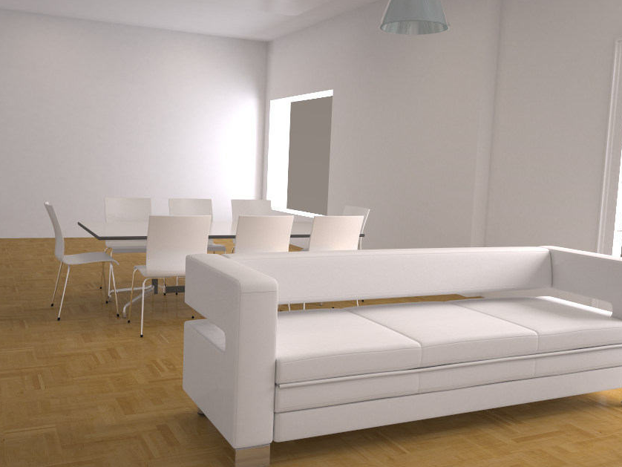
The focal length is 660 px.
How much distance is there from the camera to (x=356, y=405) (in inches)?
120

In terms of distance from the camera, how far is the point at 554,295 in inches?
247

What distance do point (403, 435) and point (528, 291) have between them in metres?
3.65

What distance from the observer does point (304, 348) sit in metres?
2.96

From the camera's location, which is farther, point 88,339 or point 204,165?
point 204,165

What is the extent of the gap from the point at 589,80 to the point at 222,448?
15.3 feet

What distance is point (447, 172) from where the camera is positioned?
737 centimetres

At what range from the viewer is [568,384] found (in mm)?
3664

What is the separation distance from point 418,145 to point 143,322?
4.03 metres

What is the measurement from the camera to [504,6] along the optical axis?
682 centimetres

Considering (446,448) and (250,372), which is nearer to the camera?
(250,372)

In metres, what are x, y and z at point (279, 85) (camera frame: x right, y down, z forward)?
(-0.55, -2.56, 11.39)

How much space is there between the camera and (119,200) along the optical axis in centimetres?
670

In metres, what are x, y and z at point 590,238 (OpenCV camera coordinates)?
(2.47, 0.05, 5.90)

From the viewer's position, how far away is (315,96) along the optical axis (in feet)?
35.5

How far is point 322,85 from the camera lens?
32.7ft

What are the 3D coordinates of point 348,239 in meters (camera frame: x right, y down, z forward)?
(0.32, 0.05, 5.64)

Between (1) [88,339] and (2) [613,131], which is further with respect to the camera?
(2) [613,131]

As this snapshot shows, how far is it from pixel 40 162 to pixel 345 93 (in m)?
4.96

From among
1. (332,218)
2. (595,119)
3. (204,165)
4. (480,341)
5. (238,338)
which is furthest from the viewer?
(204,165)

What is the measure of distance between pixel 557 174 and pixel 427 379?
146 inches

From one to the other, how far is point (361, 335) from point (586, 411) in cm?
155

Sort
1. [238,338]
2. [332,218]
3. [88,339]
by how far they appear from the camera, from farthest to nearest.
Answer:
[332,218]
[88,339]
[238,338]
